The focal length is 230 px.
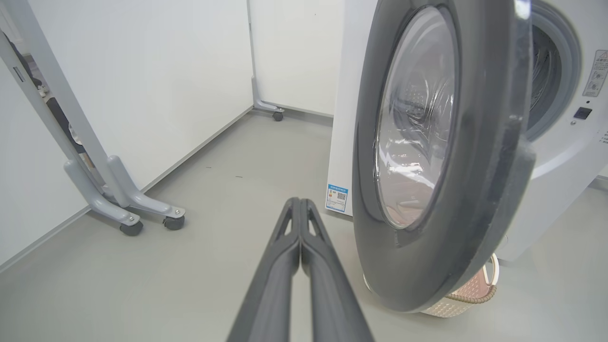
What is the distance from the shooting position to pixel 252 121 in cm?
116.2

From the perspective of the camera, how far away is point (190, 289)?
51.7 centimetres

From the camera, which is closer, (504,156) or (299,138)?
(504,156)

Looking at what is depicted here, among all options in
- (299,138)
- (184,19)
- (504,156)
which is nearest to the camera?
(504,156)

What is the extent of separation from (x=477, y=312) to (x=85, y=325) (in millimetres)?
891

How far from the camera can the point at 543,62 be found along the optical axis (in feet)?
1.240

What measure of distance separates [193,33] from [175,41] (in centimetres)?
8.3

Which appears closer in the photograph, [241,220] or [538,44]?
[538,44]

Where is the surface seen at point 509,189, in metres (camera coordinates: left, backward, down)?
(-0.100, -0.111, 0.004)

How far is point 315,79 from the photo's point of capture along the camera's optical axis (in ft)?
3.729

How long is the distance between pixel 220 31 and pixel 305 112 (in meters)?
0.553

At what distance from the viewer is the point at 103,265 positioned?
52.0cm

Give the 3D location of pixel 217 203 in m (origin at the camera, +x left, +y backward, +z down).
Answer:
(0.274, -0.713, 0.067)

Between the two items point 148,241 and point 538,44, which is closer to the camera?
point 538,44

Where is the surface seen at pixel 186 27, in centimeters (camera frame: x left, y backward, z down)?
(41.9, -78.5, -54.1)

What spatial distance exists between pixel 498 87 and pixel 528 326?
78.4cm

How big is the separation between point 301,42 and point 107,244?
105.7 cm

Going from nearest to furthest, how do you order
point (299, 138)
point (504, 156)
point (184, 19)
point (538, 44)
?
point (504, 156) → point (538, 44) → point (184, 19) → point (299, 138)

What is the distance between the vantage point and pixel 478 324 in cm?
55.1

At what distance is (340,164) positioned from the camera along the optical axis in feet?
2.161

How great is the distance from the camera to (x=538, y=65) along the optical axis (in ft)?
1.272

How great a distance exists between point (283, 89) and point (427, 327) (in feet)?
3.829

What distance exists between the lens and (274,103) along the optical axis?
1312mm
